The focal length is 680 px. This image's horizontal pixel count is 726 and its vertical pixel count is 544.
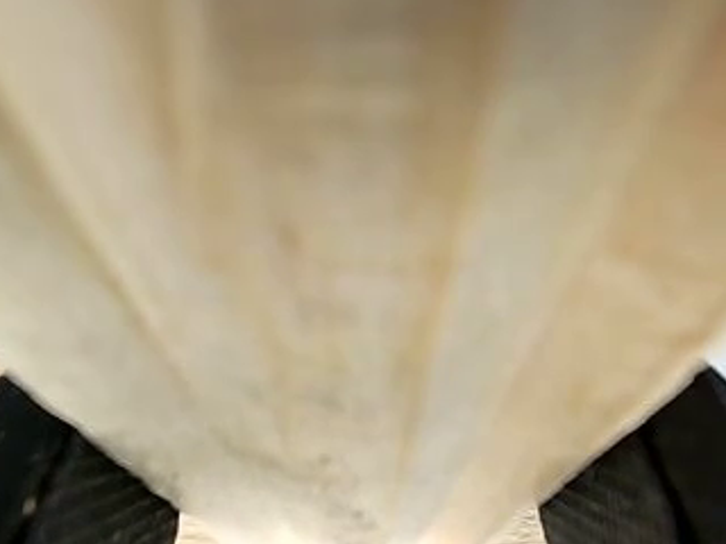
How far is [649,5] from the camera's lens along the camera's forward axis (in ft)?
0.127

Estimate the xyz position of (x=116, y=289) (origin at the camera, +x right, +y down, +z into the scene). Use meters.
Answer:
(-0.019, 0.001, 0.053)

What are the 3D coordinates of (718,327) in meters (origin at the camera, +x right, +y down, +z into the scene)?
(0.031, 0.005, 0.062)

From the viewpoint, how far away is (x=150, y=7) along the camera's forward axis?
0.039 m

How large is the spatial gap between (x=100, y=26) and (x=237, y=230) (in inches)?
0.64

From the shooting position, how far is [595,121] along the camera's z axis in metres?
0.043

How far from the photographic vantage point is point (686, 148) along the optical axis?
0.045 metres

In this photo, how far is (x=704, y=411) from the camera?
62 mm

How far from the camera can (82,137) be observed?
0.045 meters

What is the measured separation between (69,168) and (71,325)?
0.64 inches

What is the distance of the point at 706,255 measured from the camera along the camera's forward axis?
0.174 feet

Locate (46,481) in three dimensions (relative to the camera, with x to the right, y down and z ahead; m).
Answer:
(-0.027, 0.017, 0.059)

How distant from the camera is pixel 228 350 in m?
0.056

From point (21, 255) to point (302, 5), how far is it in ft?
0.102

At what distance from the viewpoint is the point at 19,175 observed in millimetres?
48
